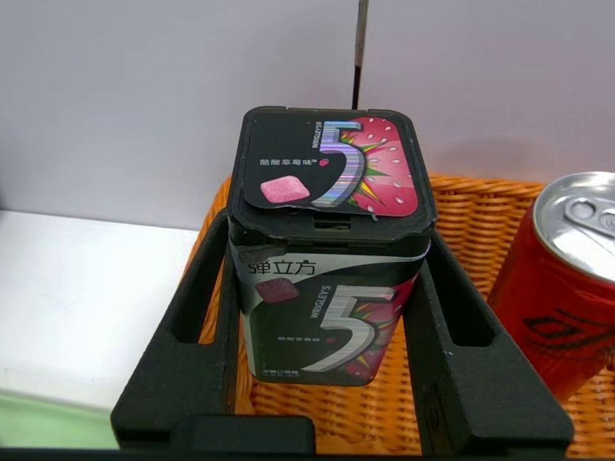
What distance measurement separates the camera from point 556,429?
0.226 ft

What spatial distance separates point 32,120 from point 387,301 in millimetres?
314

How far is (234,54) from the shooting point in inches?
9.39

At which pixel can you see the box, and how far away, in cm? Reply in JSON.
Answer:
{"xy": [327, 256], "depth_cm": 9.1}

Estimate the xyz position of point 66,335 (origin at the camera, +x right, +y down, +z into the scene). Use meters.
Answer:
(-0.181, 0.079, 0.300)

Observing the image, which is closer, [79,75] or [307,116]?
[307,116]

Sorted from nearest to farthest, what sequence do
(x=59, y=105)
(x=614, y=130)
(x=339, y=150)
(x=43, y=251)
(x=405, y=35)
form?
(x=339, y=150) < (x=405, y=35) < (x=614, y=130) < (x=59, y=105) < (x=43, y=251)

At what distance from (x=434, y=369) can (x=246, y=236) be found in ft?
0.16

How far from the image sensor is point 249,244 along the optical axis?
9.0 centimetres

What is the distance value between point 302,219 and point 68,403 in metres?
0.26

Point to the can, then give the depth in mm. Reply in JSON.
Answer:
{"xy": [590, 275], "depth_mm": 145}

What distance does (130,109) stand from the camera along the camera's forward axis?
278 mm

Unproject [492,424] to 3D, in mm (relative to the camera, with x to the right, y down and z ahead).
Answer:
(30, 32, 69)

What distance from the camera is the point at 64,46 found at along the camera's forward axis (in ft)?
0.81

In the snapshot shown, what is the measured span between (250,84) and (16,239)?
27.8cm

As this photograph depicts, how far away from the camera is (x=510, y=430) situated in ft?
0.22

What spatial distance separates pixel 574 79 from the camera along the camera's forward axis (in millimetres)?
227

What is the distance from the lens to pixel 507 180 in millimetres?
275

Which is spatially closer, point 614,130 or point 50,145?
point 614,130
